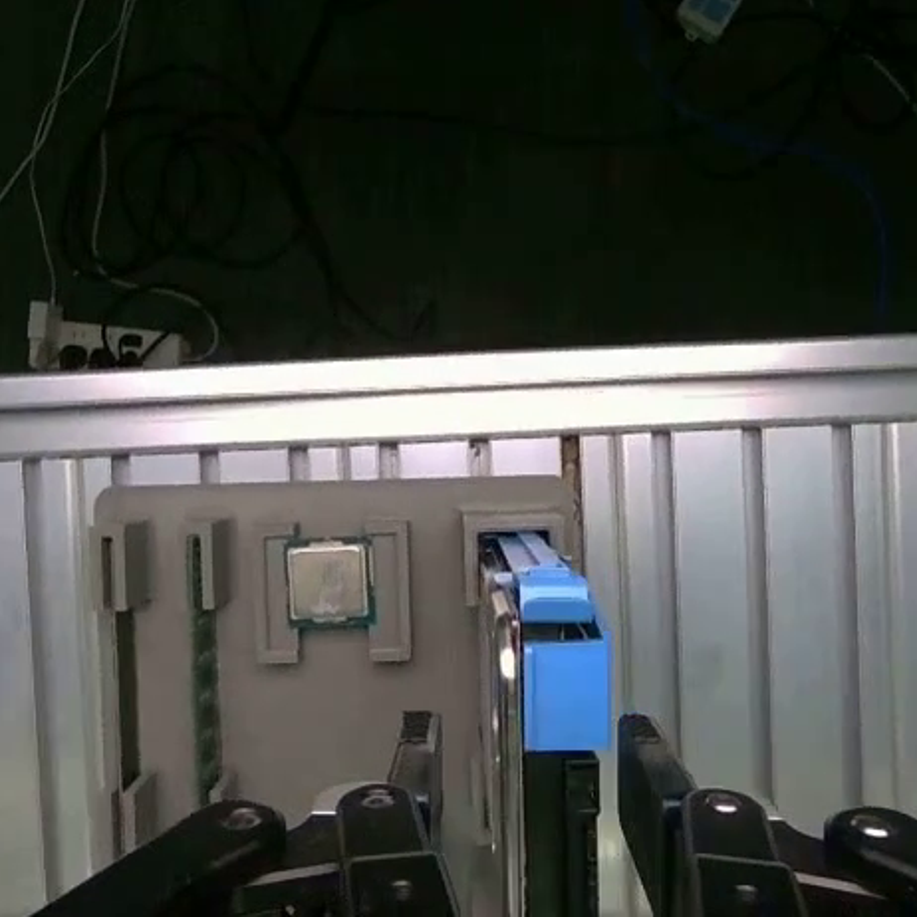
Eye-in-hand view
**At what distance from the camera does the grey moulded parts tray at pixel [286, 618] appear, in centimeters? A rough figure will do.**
That's 33 centimeters.

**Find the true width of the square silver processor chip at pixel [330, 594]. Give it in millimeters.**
About 33 millimeters.

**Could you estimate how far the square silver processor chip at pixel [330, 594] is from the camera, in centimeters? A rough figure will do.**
It's 33 centimeters away.

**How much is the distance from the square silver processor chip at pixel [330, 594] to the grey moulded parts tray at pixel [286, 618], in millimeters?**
The distance is about 22 millimeters.

